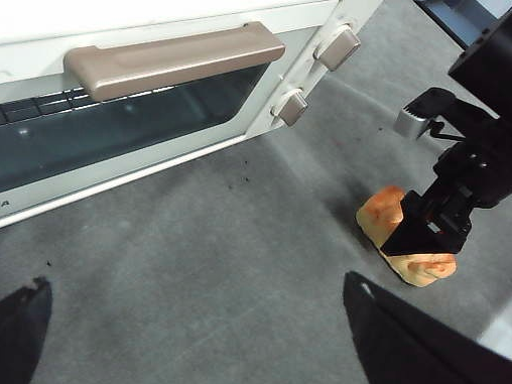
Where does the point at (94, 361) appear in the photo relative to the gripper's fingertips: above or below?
Below
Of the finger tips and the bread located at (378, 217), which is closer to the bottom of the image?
The finger tips
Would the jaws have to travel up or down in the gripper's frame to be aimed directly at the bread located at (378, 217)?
Down
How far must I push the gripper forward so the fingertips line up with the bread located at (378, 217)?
0.324 metres
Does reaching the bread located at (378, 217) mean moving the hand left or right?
Right
